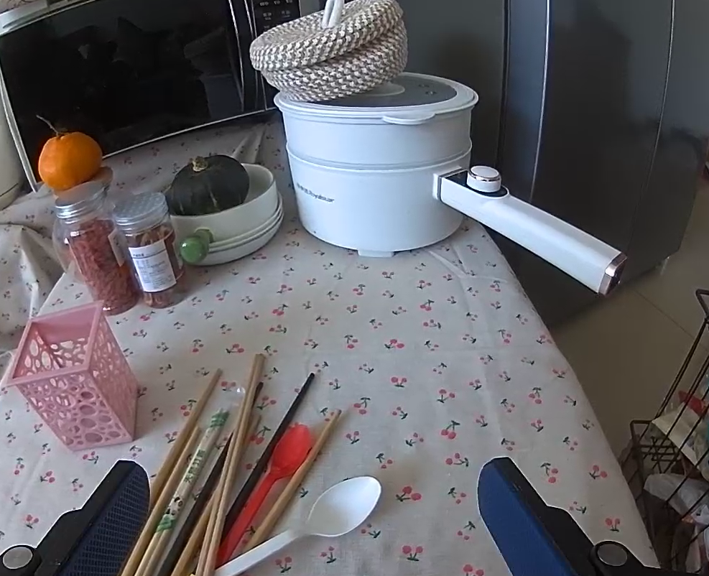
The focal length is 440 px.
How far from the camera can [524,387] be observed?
0.357 meters

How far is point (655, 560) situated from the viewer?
0.216 metres

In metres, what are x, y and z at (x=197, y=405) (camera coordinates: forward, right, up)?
(0.347, -0.132, -0.098)

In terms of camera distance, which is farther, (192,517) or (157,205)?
(157,205)

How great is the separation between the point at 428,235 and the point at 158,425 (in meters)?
0.349

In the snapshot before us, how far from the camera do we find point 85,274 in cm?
41.6

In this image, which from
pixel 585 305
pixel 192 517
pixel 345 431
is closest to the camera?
pixel 192 517

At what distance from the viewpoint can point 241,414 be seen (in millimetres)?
334

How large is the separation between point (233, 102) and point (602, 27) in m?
0.556

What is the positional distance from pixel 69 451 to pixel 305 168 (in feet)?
1.225

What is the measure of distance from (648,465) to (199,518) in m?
0.451

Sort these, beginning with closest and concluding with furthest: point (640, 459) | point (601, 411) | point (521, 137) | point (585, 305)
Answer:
1. point (640, 459)
2. point (521, 137)
3. point (601, 411)
4. point (585, 305)

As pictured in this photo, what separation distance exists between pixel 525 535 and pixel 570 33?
58.5 centimetres

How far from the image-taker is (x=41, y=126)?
1.551ft

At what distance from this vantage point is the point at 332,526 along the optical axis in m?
0.257

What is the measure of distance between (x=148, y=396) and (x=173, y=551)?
15.6 centimetres

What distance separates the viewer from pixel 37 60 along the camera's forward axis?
422 millimetres

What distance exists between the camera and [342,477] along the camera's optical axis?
29.7 cm

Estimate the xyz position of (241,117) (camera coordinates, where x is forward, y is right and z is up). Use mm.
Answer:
(636, -168, 269)

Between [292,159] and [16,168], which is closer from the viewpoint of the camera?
[292,159]

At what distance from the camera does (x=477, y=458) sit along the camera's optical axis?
303mm

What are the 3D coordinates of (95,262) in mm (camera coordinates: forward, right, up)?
(407, -270, 34)

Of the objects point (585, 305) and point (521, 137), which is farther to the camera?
point (585, 305)
